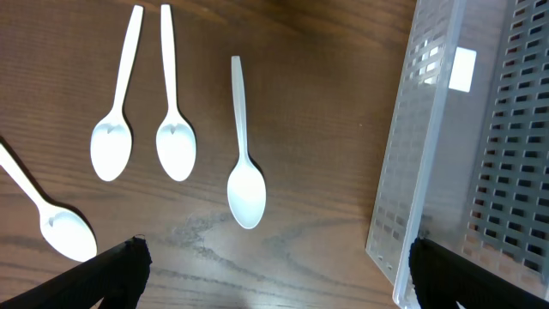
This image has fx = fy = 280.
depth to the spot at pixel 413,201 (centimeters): 21.4
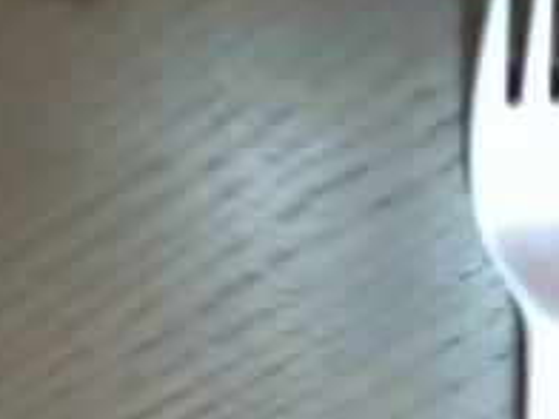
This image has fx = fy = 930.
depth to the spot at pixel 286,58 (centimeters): 12.8
